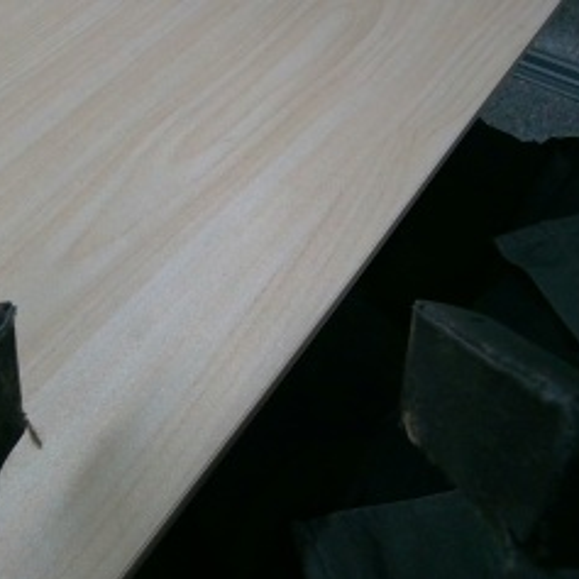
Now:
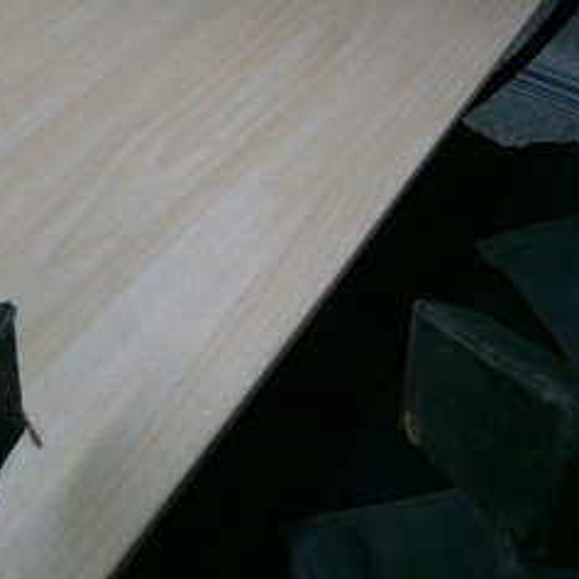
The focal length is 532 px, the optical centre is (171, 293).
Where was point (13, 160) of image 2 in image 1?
[28, 157]
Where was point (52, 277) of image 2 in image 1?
[67, 275]
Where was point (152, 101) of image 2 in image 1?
[167, 98]
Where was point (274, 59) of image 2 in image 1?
[291, 55]
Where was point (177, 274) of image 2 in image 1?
[192, 273]
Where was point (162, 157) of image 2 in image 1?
[177, 154]
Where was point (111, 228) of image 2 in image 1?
[125, 226]
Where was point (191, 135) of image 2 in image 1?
[207, 132]
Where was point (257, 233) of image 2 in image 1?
[273, 231]
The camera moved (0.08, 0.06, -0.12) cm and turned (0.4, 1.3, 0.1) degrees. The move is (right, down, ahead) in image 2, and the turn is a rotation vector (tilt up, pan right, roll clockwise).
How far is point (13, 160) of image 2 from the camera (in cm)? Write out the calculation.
Same point in image 1: (28, 157)
Lens distortion: small
Corrected for the turn = (28, 157) rotated by (-0.4, -1.3, -0.1) degrees = (15, 160)
Disparity in x = 15 - 13 = 2 px, too small to triangulate
Depth by eye: about 17.6 cm
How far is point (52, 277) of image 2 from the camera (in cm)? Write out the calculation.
Same point in image 1: (67, 275)
Lens distortion: small
Corrected for the turn = (67, 275) rotated by (-0.4, -1.3, -0.1) degrees = (54, 279)
Disparity in x = 54 - 52 = 2 px, too small to triangulate
Depth by eye: about 15.3 cm
